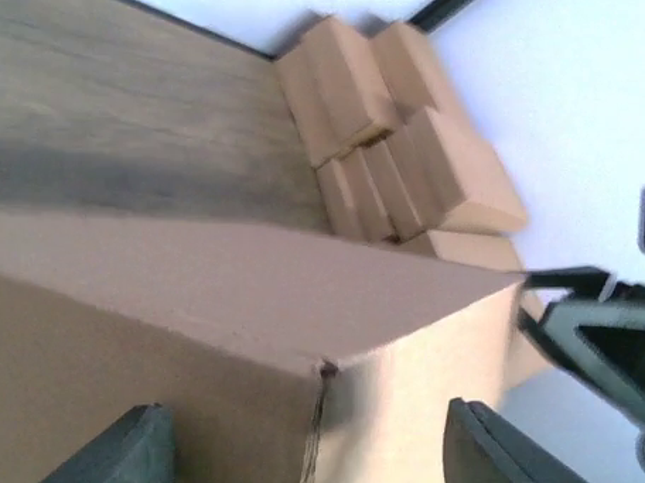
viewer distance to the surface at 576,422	755 millimetres
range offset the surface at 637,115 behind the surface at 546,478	660 millimetres
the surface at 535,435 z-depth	785 millimetres
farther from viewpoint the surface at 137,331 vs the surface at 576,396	the surface at 576,396
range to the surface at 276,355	87 millimetres
